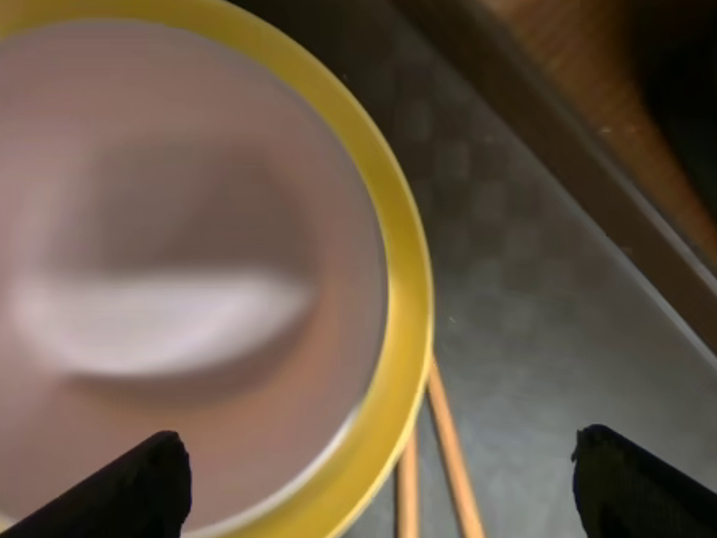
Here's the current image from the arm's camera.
Depth of the surface at (x=693, y=123) from the viewer? Roughly is fine.
Answer: 15 cm
How far is the surface at (x=481, y=185) from me, looking through this camera? Roughly is fine.
Answer: 17 cm
Determine whether the surface at (x=488, y=248) is positioned at a distance of less than 23 cm from the camera. Return a boolean.
Answer: true
Find the depth of the surface at (x=608, y=225). Roughly is fine.
Answer: 18 cm
What's the distance to the surface at (x=517, y=445) from the camera position? Roughly is fine.
Answer: 18 cm
Is the surface at (x=272, y=243) more than 20 cm from where the picture was taken? Return a boolean.
Answer: false
